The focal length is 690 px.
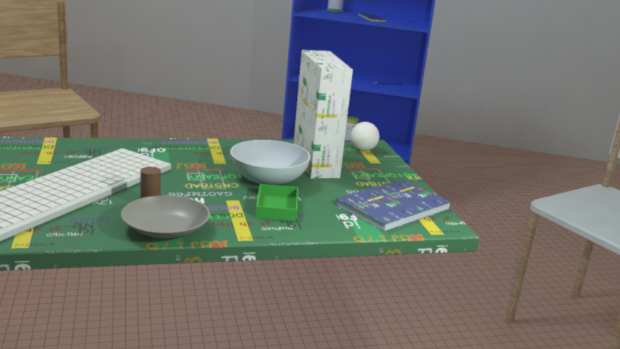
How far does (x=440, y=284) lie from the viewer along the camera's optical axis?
2617 millimetres

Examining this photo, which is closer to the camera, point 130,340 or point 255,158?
point 255,158

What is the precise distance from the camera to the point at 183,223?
3.868ft

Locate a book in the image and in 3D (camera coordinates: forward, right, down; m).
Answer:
(392, 204), at (1.303, 0.156, 0.057)

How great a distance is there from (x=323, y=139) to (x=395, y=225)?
25.8cm

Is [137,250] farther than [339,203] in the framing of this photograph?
No

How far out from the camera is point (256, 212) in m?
1.231

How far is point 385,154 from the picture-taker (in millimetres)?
1609

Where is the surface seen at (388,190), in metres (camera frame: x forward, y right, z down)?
(1.369, 0.156, 0.031)

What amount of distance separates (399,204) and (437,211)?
78 millimetres

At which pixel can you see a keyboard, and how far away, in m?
[56, 195], 1.206 m

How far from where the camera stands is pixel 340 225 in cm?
123.8

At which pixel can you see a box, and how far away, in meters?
(322,111), 1.377 meters

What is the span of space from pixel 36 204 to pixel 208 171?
358mm

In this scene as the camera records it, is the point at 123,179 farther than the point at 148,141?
No

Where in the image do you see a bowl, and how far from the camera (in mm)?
[165, 215], 1200 mm

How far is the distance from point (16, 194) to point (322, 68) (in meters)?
0.599

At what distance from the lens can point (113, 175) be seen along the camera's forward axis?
1309mm

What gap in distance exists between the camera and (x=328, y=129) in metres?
1.395

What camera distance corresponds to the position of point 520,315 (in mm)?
2468

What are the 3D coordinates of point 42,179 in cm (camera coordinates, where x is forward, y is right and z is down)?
(126.0, -48.4, 1.0)
